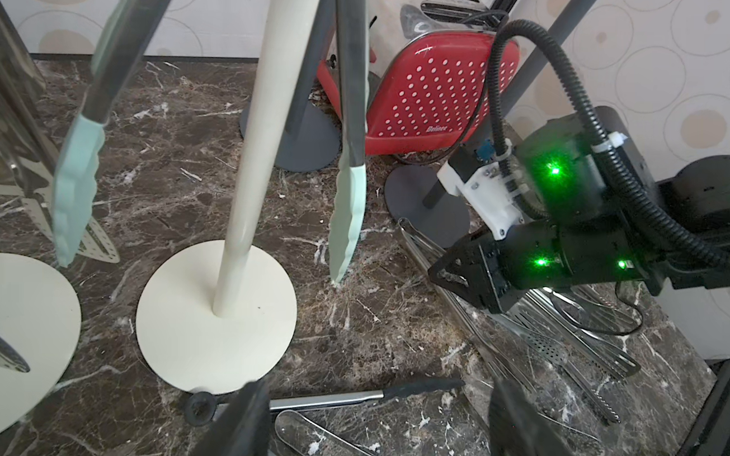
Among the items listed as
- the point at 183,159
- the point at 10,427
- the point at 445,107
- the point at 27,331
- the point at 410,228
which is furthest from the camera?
the point at 445,107

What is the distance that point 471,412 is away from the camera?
41.0 centimetres

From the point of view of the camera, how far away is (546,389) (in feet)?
1.50

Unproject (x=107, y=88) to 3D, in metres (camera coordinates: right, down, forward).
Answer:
(-0.081, -0.042, 0.118)

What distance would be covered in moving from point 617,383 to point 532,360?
13.7 centimetres

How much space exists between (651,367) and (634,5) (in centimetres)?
55.1

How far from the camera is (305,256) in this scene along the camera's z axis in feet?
1.42

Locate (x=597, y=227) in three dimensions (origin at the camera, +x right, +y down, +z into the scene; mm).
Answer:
(174, -2, 275)

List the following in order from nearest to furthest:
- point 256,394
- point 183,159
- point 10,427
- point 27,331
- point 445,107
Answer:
point 256,394, point 10,427, point 27,331, point 183,159, point 445,107

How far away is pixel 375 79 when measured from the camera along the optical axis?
1.561ft

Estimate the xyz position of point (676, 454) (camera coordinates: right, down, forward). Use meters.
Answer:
(0.388, 0.260, 0.480)

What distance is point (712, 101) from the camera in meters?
0.55

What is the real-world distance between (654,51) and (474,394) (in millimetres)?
607

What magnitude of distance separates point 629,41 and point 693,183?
1.717ft

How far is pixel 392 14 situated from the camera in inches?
17.64

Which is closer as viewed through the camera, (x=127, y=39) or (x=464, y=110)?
(x=127, y=39)

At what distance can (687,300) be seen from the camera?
0.65m

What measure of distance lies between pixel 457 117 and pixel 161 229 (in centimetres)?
42.8

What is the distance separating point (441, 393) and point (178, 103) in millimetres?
454

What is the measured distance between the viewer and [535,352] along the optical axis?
1.575 ft

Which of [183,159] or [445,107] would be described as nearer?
[183,159]

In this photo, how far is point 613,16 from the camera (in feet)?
2.06

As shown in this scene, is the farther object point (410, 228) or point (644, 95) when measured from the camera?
point (644, 95)
